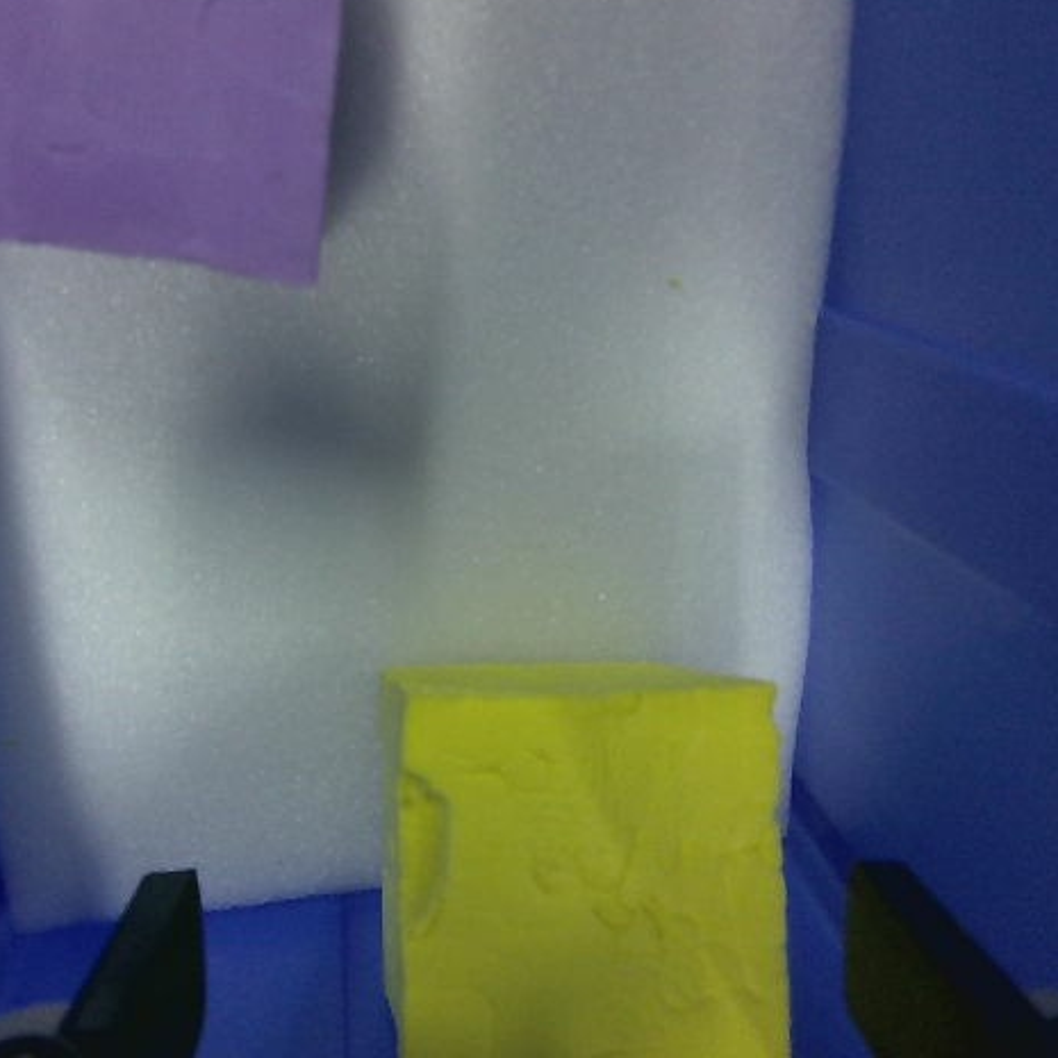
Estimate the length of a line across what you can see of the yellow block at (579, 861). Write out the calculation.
True size ≈ 6.0 cm
Edge pixels: (392, 861), (781, 861)
Size in the image = 781 − 392 = 389 px
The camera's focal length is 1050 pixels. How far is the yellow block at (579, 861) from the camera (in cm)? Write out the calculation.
Distance from the camera = focal length × true size / size in the image = 1050 × 6.0 / 389 = 16.2 cm
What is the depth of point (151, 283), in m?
0.188
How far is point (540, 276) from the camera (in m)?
0.194
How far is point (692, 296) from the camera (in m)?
0.197
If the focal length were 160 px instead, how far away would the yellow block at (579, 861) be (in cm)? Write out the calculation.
Distance from the camera = focal length × true size / size in the image = 160 × 6.0 / 389 = 2.5 cm
